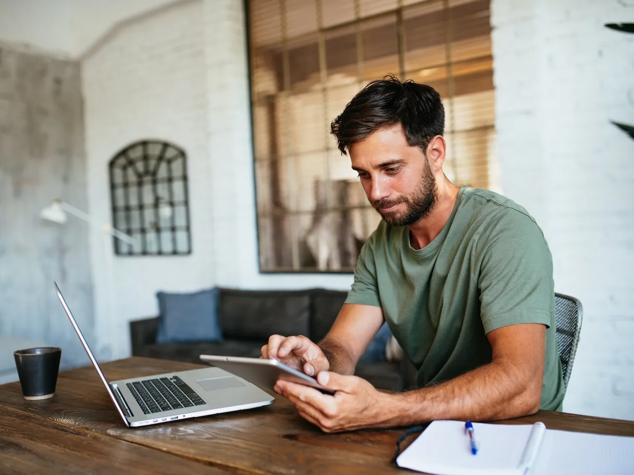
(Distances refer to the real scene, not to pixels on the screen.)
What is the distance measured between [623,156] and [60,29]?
515 cm

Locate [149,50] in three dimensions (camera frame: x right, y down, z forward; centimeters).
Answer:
(-150, -168, 519)

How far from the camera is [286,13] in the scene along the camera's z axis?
4.24m

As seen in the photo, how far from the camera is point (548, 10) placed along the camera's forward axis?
9.95 feet

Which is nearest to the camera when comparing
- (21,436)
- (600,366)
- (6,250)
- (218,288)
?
(21,436)

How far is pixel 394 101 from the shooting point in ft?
4.99

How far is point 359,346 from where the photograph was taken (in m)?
1.66

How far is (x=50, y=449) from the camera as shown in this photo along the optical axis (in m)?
1.08

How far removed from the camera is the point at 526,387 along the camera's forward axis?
116 cm

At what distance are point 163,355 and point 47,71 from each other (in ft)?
10.8

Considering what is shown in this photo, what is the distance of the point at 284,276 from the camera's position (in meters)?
4.38

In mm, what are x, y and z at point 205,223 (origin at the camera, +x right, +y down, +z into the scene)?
(-937, -120, 4898)

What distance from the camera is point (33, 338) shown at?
209 inches

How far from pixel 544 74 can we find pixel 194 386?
8.10 feet

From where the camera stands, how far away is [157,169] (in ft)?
17.0

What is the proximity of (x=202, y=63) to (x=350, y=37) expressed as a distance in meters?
1.45

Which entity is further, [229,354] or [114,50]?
[114,50]

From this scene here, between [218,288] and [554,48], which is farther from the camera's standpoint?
[218,288]

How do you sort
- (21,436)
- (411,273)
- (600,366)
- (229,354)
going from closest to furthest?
(21,436), (411,273), (600,366), (229,354)

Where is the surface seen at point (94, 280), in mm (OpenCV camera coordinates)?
(-2231, 435, 5813)

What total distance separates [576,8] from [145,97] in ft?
11.9

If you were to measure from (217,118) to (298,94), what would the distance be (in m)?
0.68

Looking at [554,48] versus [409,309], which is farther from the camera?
[554,48]
